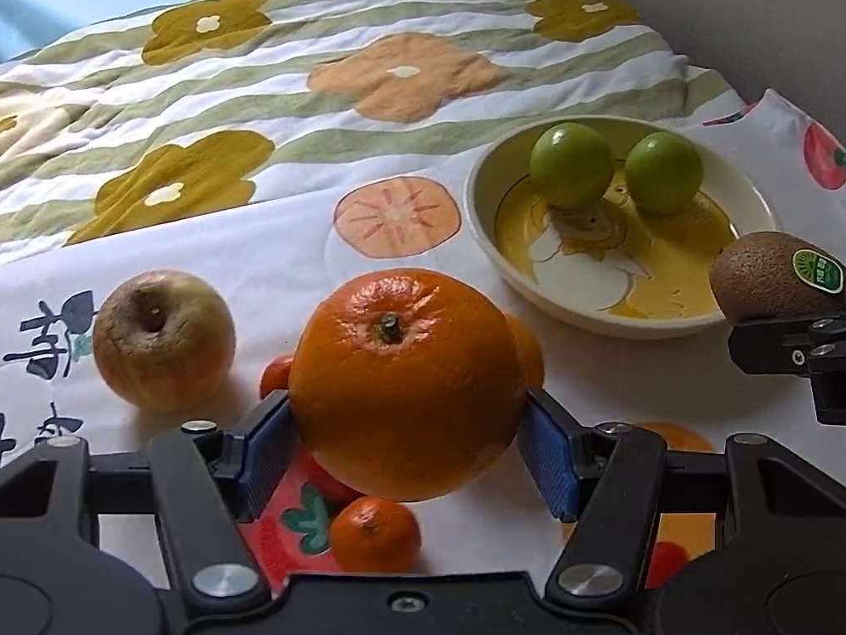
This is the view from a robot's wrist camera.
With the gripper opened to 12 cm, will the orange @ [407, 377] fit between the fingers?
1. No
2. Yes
2
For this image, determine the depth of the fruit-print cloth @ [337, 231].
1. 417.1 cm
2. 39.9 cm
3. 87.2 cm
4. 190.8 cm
2
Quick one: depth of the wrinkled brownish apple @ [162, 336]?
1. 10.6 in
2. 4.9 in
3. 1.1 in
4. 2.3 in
1
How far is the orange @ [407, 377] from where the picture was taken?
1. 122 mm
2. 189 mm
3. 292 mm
1
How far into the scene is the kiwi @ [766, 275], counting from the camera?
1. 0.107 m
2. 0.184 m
2
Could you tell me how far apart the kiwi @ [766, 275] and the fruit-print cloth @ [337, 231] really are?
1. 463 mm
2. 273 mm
2
